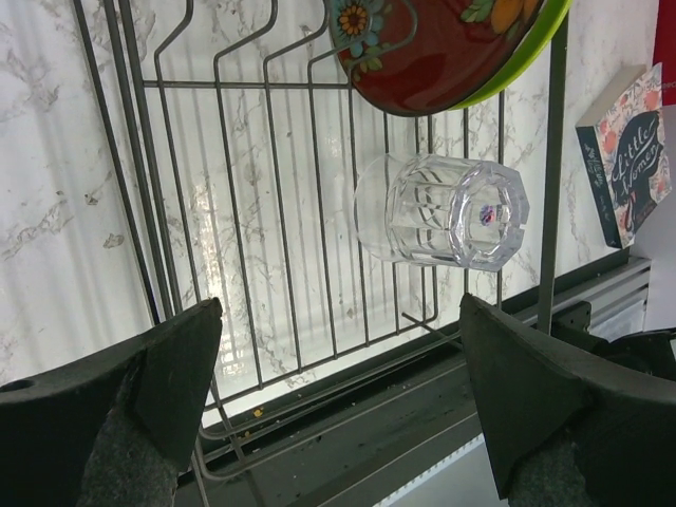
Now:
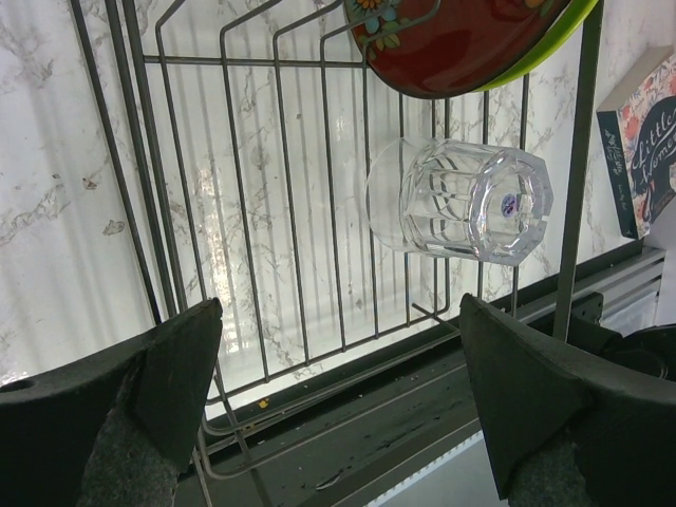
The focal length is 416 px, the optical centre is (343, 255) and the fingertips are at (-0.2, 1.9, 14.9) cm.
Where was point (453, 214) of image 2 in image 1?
[439, 224]
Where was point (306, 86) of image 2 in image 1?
[296, 106]
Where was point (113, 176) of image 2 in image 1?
[114, 192]
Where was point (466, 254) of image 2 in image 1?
[449, 262]
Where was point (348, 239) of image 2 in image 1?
[337, 250]
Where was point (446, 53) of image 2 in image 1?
[423, 74]
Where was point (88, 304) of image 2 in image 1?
[88, 314]
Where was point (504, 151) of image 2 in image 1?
[481, 164]
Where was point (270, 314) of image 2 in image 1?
[264, 323]
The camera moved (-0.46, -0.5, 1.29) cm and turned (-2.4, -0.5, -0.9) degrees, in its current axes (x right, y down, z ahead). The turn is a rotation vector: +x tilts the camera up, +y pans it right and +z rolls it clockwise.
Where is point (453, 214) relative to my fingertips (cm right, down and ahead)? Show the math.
Match in image 1: (439, 224)
Lens distortion: small
Corrected for the turn = (439, 224) rotated by (2.4, 0.5, 0.9) degrees = (444, 208)
Disparity in x = 444 − 453 = -9 px, too small to triangulate
Depth by eye ≈ 23.0 cm
Right of the camera = (x − centre x) × depth / focal length = (453 − 343) × 23.0 / 416 = 6.1 cm
Down from the camera = (y − centre y) × depth / focal length = (214 − 255) × 23.0 / 416 = -2.3 cm
Offset = (right, down, depth) − fingertips = (6.1, -2.3, 23.0) − (-0.2, 1.9, 14.9) = (6.3, -4.2, 8.1) cm
Is that point where the fingertips would close? no
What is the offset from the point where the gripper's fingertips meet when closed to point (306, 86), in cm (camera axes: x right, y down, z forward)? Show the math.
Match in image 1: (296, 106)
Lens distortion: small
Corrected for the turn = (296, 106) rotated by (2.4, 0.5, 0.9) degrees = (301, 85)
Disparity in x = 301 − 306 = -5 px, too small to triangulate
Depth by eye ≈ 26.5 cm
Right of the camera = (x − centre x) × depth / focal length = (306 − 343) × 26.5 / 416 = -2.4 cm
Down from the camera = (y − centre y) × depth / focal length = (86 − 255) × 26.5 / 416 = -10.8 cm
Offset = (right, down, depth) − fingertips = (-2.4, -10.8, 26.5) − (-0.2, 1.9, 14.9) = (-2.2, -12.7, 11.6) cm
Is that point where the fingertips would close? no
